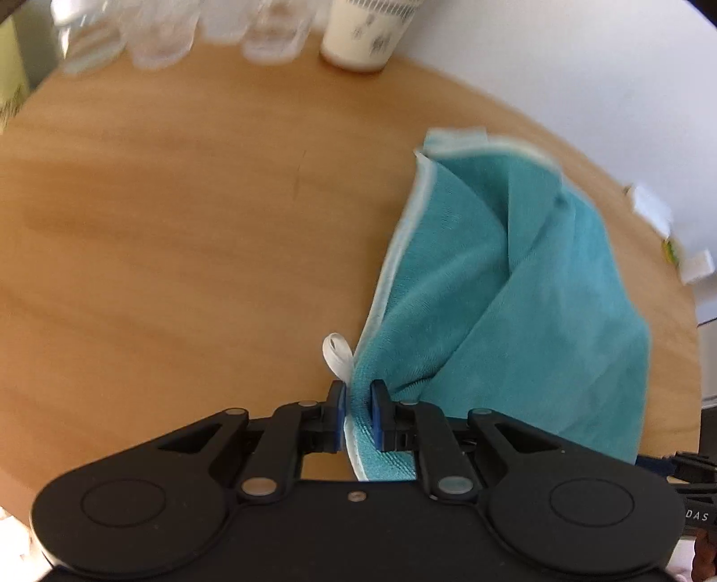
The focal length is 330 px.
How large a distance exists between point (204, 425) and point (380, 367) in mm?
91

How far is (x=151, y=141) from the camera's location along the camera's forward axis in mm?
166

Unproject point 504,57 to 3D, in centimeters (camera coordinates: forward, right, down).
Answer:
(23.9, 14.1, -24.1)

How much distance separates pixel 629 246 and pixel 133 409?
45.6 cm

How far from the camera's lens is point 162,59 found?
18.3cm

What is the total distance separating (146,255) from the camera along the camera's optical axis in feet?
0.491

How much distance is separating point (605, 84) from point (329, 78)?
0.287 m

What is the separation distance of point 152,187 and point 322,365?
0.464 ft

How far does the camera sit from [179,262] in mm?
154

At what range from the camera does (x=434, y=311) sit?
17.6 cm

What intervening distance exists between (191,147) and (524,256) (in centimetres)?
22.5

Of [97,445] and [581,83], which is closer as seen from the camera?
[97,445]

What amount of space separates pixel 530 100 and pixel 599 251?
17.6cm

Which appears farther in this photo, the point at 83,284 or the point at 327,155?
the point at 327,155

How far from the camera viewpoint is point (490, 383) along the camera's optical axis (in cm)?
17.4

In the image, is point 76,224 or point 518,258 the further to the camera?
point 518,258

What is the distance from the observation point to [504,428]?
0.272ft

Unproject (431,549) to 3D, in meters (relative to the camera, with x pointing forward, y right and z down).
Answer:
(0.042, 0.011, 0.039)

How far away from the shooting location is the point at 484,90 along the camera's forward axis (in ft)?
0.913

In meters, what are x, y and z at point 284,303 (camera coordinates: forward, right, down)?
(0.165, -0.037, -0.001)

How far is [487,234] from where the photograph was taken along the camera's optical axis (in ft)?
0.669
